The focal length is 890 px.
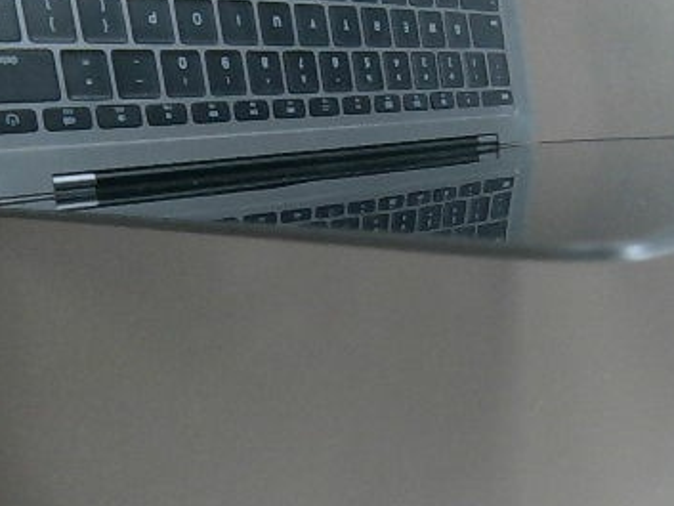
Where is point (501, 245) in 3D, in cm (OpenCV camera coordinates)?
(2.2, -0.1, 12.1)

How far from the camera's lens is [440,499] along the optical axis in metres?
0.402

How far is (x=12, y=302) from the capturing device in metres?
0.273

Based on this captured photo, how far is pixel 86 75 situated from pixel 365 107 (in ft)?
0.422

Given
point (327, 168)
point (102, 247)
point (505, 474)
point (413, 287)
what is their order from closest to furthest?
point (102, 247)
point (327, 168)
point (413, 287)
point (505, 474)

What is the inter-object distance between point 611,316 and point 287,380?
0.815ft

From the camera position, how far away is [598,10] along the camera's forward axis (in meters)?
0.539

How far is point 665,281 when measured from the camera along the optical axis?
56.8 cm

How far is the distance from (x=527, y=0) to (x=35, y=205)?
0.318m

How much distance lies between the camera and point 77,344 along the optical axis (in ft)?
0.939

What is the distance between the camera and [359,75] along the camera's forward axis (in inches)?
14.88

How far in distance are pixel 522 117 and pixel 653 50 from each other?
17.5 centimetres

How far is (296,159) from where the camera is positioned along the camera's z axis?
35.1 cm

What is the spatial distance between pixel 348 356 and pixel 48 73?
165 millimetres

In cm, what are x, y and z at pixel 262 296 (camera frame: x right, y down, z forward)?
(-2.9, 1.7, 34.2)

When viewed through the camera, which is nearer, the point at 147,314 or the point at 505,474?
the point at 147,314

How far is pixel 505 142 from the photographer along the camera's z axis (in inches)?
17.64

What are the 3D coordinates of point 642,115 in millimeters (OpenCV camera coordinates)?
(188, -84, 564)

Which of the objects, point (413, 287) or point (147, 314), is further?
point (413, 287)

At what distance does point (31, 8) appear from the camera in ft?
0.916

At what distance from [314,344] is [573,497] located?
0.669ft

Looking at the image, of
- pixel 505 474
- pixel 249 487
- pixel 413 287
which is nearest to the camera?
pixel 249 487
